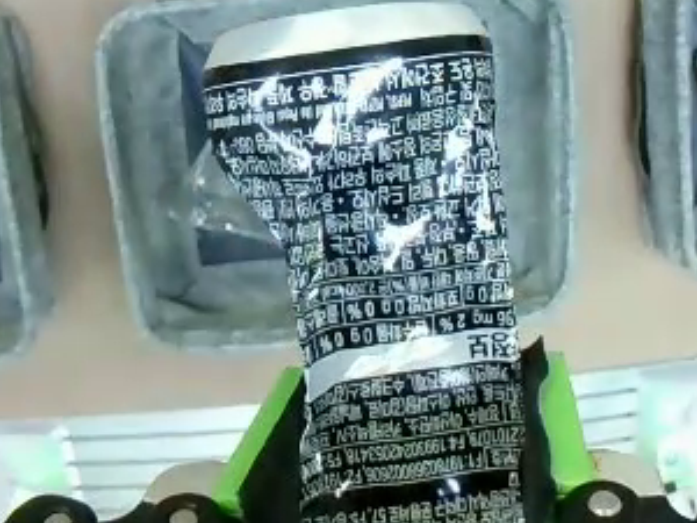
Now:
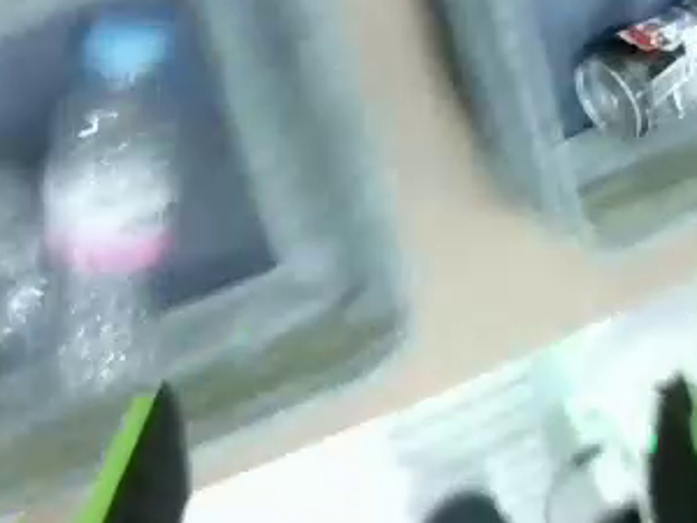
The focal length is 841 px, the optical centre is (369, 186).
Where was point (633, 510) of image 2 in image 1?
out of view
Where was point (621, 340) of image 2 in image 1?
out of view
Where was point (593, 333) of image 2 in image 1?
[695, 389]
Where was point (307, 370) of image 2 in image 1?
hidden
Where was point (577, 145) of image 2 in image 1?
out of view
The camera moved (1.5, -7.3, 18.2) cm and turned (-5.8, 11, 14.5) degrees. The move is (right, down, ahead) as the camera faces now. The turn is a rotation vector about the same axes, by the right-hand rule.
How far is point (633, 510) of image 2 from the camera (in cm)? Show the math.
Same point in image 1: out of view, so can't triangulate
Depth by eye: about 78.8 cm
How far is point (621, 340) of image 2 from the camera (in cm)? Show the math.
Same point in image 1: out of view, so can't triangulate
Depth by eye: about 70.6 cm
